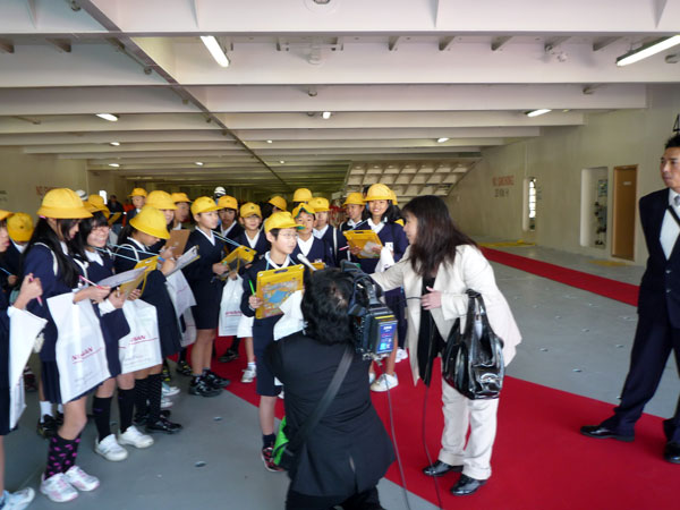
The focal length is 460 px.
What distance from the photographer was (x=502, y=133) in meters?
12.0

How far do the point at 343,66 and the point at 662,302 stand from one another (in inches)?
194

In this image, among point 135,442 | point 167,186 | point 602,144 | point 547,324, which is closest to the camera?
point 135,442

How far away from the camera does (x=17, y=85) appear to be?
5816 millimetres

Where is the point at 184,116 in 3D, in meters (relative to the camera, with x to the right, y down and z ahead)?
(-3.22, -2.87, 9.57)

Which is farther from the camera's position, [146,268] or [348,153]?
[348,153]

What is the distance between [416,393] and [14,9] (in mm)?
4907

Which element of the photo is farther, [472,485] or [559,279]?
[559,279]

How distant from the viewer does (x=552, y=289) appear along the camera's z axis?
7219 mm

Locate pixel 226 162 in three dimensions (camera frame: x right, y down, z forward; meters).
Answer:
(-3.95, -3.20, 16.05)

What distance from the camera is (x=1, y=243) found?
2396 millimetres

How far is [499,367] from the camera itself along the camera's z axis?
2.03m

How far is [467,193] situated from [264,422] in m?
16.5

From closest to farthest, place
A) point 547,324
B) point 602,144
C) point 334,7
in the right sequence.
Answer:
point 334,7, point 547,324, point 602,144

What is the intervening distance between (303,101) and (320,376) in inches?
276

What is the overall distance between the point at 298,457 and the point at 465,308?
1.03m

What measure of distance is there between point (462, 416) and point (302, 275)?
1129 millimetres

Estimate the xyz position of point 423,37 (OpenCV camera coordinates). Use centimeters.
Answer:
(112, -293, 624)

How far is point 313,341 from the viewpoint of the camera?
62.7 inches

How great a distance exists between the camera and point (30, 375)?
4.00 m

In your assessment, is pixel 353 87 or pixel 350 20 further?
pixel 353 87

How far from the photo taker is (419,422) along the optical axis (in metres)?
3.13

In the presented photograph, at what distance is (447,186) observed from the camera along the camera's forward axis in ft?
63.0
